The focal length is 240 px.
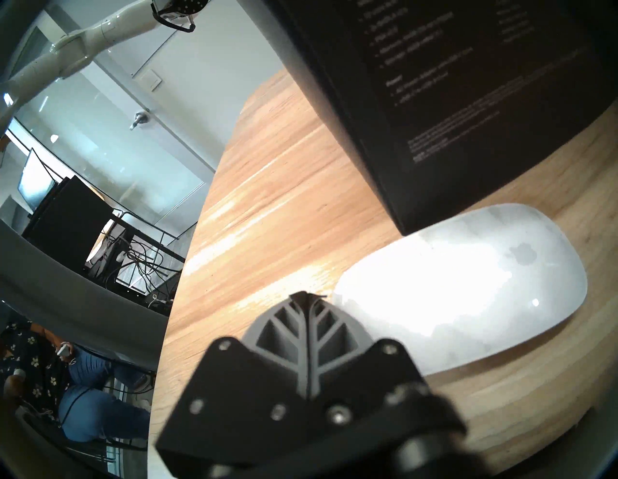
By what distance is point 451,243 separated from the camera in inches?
3.68

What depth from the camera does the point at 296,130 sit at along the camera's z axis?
11.52 inches

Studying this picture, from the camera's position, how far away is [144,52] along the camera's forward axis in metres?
1.392

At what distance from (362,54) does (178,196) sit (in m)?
2.539

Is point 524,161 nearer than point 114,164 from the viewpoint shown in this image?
Yes

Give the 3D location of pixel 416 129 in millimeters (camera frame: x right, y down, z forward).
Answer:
(39, -37, 78)

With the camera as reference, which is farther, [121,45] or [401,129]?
[121,45]

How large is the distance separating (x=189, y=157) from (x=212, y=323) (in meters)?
2.079

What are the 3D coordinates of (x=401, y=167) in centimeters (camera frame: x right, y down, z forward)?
(3.7, -2.6, 8.9)

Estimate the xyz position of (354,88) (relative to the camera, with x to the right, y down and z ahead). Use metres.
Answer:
(0.014, -0.043, 0.066)

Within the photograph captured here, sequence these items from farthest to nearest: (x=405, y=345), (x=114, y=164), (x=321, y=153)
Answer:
(x=114, y=164) → (x=321, y=153) → (x=405, y=345)

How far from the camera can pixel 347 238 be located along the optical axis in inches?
5.90

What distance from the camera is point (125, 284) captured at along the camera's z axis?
211.2cm

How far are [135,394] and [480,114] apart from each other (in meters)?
1.649

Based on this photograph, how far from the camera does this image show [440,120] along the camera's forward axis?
7.7 cm

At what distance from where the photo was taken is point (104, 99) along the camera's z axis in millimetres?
1494

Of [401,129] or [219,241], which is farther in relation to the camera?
[219,241]

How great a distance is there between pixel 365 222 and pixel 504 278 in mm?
84

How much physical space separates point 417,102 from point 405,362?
0.270 feet

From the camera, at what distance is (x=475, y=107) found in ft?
0.246

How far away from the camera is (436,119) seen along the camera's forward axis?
3.03 inches

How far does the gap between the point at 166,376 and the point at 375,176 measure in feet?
0.705

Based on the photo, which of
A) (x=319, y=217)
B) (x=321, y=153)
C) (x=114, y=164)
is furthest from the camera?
(x=114, y=164)
